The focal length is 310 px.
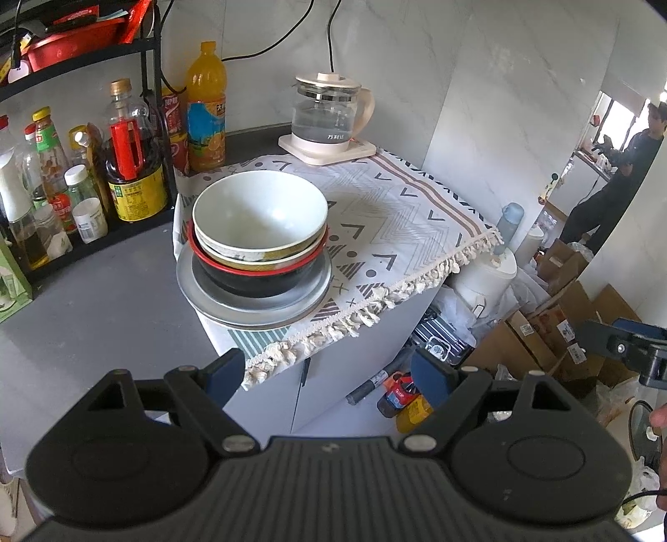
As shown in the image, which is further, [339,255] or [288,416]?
[288,416]

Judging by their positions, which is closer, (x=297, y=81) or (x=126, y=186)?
(x=126, y=186)

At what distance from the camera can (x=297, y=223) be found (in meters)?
0.389

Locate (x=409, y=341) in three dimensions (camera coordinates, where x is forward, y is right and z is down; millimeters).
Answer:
(1136, 302, 235)

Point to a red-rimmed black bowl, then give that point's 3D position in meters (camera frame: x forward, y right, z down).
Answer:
(259, 276), at (0.312, -0.071, -0.002)

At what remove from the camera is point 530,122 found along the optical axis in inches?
35.07

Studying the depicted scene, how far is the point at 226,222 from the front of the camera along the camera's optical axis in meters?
0.374

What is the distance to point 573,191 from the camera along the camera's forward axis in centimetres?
244.7

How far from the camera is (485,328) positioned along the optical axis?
106.1 centimetres

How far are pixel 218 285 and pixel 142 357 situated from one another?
0.138 meters

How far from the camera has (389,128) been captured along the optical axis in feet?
3.435

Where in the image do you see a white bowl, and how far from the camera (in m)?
[261, 217], 0.403 m

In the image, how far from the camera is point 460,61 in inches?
38.43

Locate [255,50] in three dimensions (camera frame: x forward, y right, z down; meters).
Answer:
(0.553, -0.166, -0.518)

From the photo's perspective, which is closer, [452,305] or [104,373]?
[104,373]

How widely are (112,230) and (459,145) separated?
129.8 centimetres

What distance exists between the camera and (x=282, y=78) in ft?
2.145

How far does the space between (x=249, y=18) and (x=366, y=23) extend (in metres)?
0.363

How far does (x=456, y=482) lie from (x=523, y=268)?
1540mm
